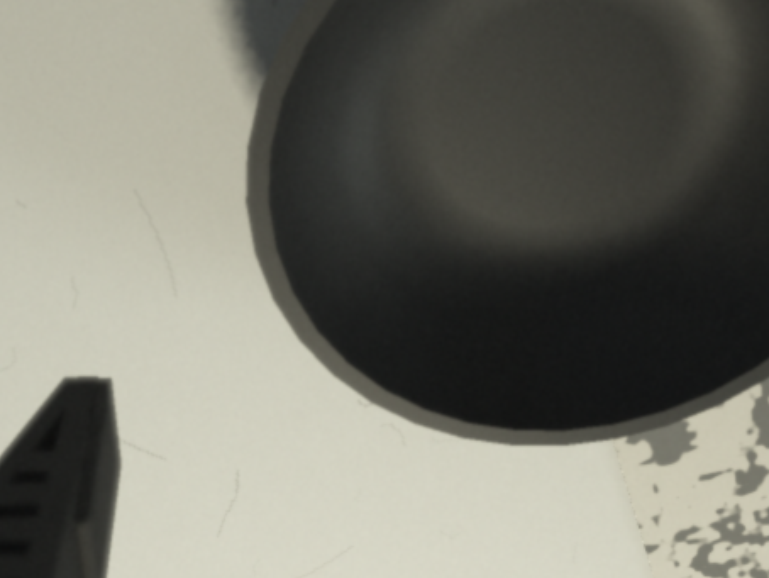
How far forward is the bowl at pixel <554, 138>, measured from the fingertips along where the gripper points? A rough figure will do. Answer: The bowl is 52mm ahead.
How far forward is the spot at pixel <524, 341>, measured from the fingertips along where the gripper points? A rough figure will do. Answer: The spot at pixel <524, 341> is 44mm ahead.
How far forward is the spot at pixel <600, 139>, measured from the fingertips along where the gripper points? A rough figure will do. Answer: The spot at pixel <600, 139> is 52mm ahead.
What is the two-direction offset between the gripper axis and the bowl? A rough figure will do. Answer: About 20mm to the right and 8mm up.
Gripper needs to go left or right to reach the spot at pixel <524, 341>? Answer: Going by the photo, right.
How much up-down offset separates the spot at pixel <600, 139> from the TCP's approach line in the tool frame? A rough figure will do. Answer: Around 8mm up, I think.
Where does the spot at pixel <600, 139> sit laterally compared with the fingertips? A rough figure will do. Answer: For the spot at pixel <600, 139>: 27mm to the right.
